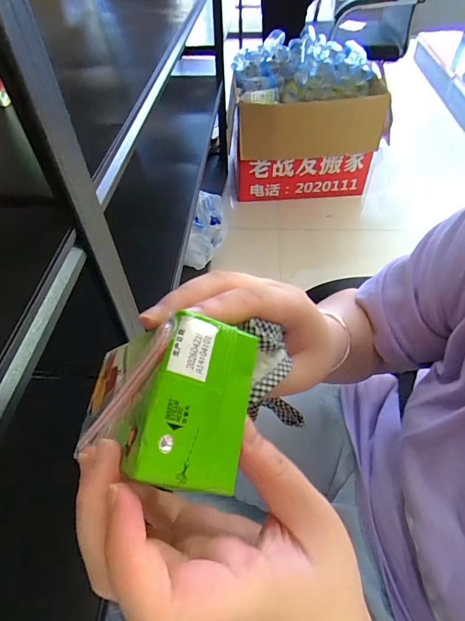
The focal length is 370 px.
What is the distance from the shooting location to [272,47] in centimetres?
154.7

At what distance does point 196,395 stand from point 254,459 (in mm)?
38

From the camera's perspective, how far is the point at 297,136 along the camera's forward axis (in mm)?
1477

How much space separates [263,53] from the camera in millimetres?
1561

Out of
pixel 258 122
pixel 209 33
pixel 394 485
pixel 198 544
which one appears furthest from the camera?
pixel 209 33

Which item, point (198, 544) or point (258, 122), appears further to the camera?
point (258, 122)

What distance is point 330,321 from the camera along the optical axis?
29.8 centimetres

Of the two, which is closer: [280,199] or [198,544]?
[198,544]

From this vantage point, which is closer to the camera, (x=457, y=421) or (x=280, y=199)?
(x=457, y=421)

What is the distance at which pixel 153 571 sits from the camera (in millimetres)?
111

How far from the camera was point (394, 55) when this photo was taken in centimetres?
176.2

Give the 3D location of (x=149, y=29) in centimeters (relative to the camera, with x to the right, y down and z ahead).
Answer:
(-19.4, -65.3, 85.8)

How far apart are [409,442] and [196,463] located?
0.724ft

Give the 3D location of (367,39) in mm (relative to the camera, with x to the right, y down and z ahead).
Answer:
(607, -1214, 1652)

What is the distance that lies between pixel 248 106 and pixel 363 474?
4.341ft

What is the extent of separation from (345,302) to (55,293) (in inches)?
10.97

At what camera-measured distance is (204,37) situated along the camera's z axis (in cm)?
193.8

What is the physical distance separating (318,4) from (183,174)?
133.8 cm

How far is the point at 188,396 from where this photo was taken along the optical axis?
0.137 meters

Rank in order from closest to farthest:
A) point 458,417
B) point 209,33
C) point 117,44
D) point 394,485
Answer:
1. point 458,417
2. point 394,485
3. point 117,44
4. point 209,33

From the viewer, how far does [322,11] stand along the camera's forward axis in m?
1.872

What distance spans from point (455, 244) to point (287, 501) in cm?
21.5

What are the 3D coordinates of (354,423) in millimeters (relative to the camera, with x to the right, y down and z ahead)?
(147, 136, 445)
